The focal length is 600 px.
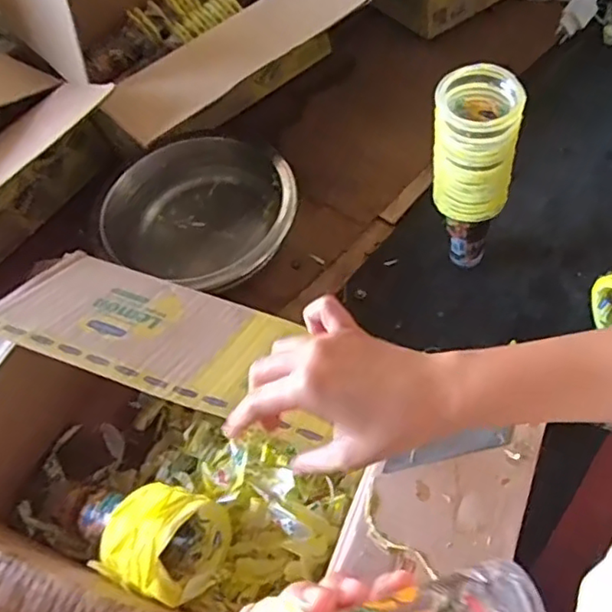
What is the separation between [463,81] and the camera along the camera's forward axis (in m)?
0.503

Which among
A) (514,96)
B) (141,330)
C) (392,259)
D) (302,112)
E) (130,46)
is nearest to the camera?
(514,96)

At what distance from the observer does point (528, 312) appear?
25.16 inches

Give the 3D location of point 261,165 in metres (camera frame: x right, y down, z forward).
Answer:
(-0.049, -0.175, 0.752)

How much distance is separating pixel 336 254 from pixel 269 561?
14.25 inches

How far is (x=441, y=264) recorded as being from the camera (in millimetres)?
690

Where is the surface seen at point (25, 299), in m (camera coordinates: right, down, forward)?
(-0.226, -0.008, 0.553)

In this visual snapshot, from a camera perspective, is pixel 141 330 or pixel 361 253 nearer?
pixel 141 330

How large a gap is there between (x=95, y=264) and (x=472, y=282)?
0.389 metres

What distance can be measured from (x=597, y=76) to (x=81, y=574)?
2.684 feet

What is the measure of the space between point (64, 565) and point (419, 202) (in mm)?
507

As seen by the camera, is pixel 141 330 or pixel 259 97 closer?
pixel 141 330

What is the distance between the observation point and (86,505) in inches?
22.08

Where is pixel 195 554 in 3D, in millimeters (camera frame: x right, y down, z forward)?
(-84, 201, 527)

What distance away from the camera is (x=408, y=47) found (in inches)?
33.45

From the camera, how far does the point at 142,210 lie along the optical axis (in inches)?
28.52

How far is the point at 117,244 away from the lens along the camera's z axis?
720mm

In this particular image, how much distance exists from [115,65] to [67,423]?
522 millimetres

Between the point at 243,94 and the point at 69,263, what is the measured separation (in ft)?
1.208

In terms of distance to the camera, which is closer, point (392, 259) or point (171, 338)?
point (171, 338)

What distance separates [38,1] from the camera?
70.1cm

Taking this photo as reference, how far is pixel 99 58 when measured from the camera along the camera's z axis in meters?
0.905

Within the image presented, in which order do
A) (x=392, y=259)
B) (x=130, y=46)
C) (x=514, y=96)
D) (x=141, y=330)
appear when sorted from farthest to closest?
(x=130, y=46), (x=392, y=259), (x=141, y=330), (x=514, y=96)
